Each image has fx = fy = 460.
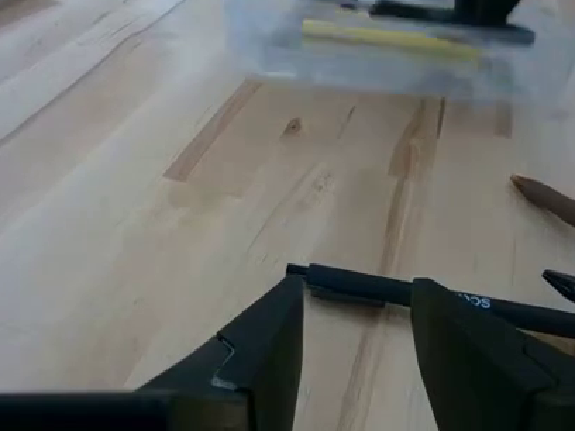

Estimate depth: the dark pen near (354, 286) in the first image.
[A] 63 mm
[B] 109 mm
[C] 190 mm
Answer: [C] 190 mm
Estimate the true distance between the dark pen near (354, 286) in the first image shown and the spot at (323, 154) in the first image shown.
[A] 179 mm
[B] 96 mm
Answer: [B] 96 mm
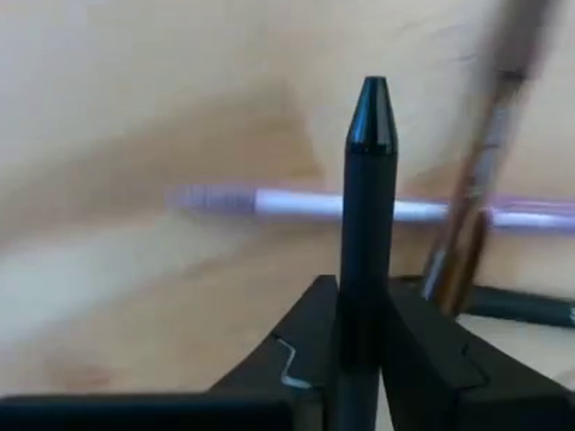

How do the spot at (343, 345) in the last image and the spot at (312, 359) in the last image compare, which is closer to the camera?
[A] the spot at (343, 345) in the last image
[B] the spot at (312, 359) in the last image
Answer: [B] the spot at (312, 359) in the last image
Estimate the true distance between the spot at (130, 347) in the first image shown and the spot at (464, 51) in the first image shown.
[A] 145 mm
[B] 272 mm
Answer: [B] 272 mm
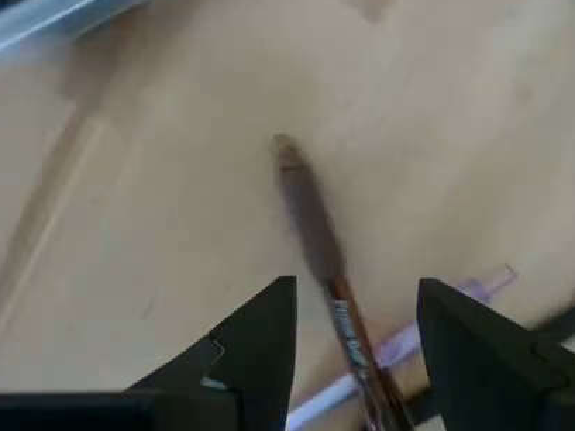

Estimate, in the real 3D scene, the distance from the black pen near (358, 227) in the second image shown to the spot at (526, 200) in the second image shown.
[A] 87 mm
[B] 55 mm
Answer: [A] 87 mm
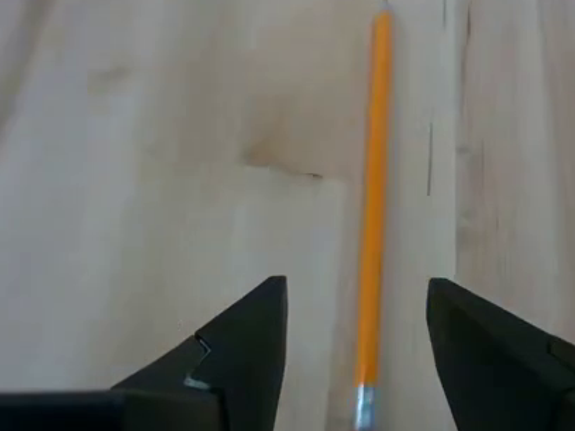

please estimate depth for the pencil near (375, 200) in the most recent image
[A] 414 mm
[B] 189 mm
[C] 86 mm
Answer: [B] 189 mm
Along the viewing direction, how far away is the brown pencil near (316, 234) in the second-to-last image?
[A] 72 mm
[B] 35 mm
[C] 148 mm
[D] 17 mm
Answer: [C] 148 mm
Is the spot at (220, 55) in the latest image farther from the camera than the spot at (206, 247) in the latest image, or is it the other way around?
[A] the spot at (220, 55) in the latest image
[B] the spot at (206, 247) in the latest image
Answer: [A] the spot at (220, 55) in the latest image
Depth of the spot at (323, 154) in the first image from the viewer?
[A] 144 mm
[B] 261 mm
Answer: [B] 261 mm
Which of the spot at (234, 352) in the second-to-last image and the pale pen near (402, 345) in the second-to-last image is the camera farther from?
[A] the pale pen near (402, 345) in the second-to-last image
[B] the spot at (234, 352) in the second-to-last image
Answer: [A] the pale pen near (402, 345) in the second-to-last image
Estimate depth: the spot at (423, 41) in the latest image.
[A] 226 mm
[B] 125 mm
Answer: [A] 226 mm
